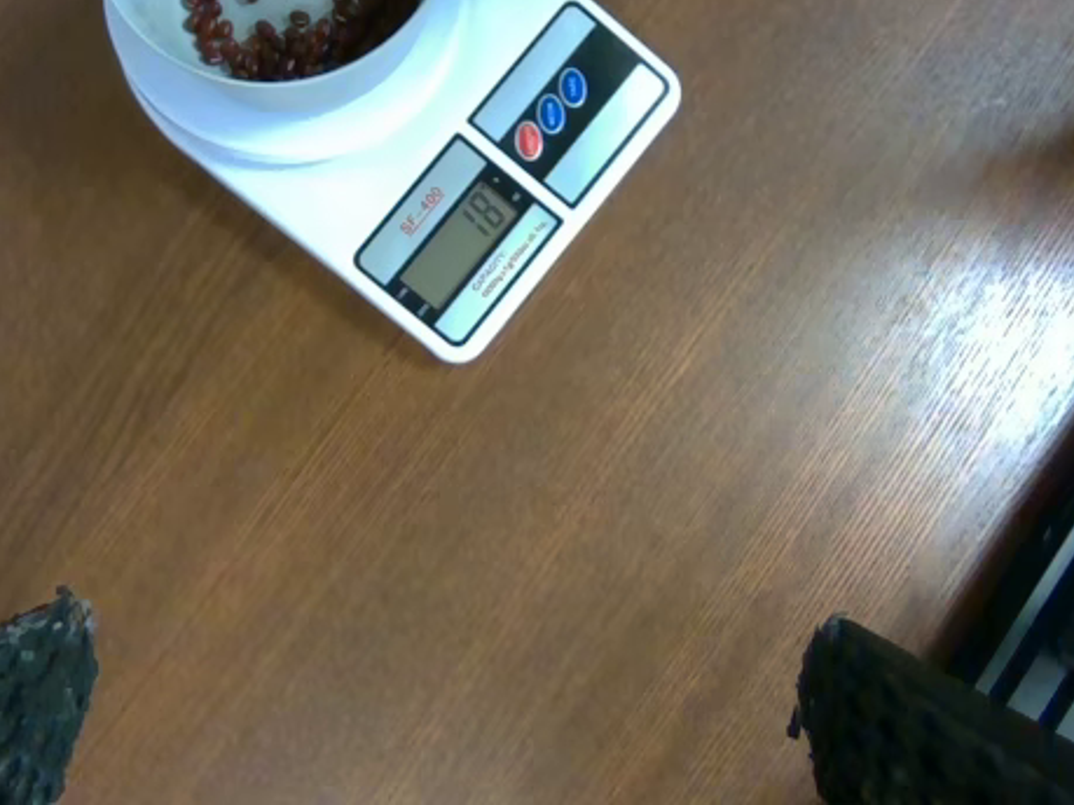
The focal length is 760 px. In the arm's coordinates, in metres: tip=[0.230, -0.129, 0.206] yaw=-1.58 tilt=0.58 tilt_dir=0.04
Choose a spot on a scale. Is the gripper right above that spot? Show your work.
Scale: at (436, 176)
Going straight down, the gripper lands at: (474, 531)
Offset right in the image: about -0.016 m
Offset up in the image: about 0.140 m
Image right, in the arm's axes = (cos(yaw), sin(yaw)) = (cos(-1.58), sin(-1.58)) = (-0.009, -1.000)
Image up, in the arm's axes = (-sin(yaw), cos(yaw)) = (1.000, -0.009)
Move = offset right * image right + offset up * image up = -0.016 * (-0.009, -1.000) + 0.140 * (1.000, -0.009) = (0.140, 0.015) m
Target = tip + move = (0.230, -0.129) + (0.140, 0.015) = (0.370, -0.114) m
Distance to move = sqrt(0.140^2 + 0.015^2) = 0.141 m
Lined up (within 0.02 m)? 0.141 >= 0.02, so no
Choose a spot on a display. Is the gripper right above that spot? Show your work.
Display: at (462, 244)
Going straight down, the gripper lands at: (474, 531)
Offset right in the image: about -0.006 m
Offset up in the image: about 0.114 m
Image right, in the arm's axes = (cos(yaw), sin(yaw)) = (cos(-1.58), sin(-1.58)) = (-0.009, -1.000)
Image up, in the arm's axes = (-sin(yaw), cos(yaw)) = (1.000, -0.009)
Move = offset right * image right + offset up * image up = -0.006 * (-0.009, -1.000) + 0.114 * (1.000, -0.009) = (0.114, 0.005) m
Target = tip + move = (0.230, -0.129) + (0.114, 0.005) = (0.344, -0.124) m
Distance to move = sqrt(0.114^2 + 0.005^2) = 0.114 m
Lined up (within 0.02 m)? 0.114 >= 0.02, so no
